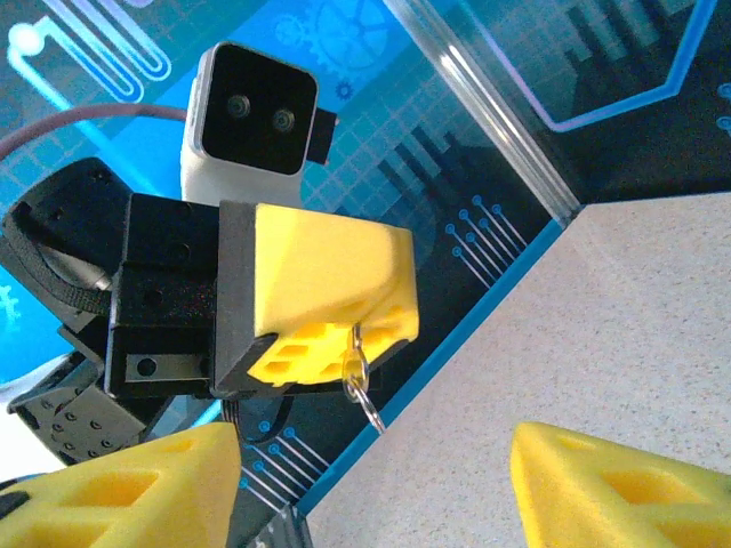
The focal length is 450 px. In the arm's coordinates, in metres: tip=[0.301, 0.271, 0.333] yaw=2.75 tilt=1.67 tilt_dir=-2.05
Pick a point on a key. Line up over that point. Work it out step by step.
Key: at (363, 383)
Where the gripper would land: below the image
Offset right in the image ≈ -0.003 m
Offset up in the image ≈ 0.025 m
Image right, in the arm's axes = (cos(yaw), sin(yaw)) = (cos(2.75), sin(2.75)) = (-0.924, 0.382)
Image up, in the arm's axes = (-sin(yaw), cos(yaw)) = (-0.382, -0.924)
Move = offset right * image right + offset up * image up = -0.003 * (-0.924, 0.382) + 0.025 * (-0.382, -0.924) = (-0.007, -0.024) m
New position = tip + move = (0.301, 0.271) + (-0.007, -0.024) = (0.294, 0.247) m
Length of the move = sqrt((-0.007)^2 + (-0.024)^2) = 0.025 m
Already lined up (within 0.02 m)? 0.025 >= 0.02, so no
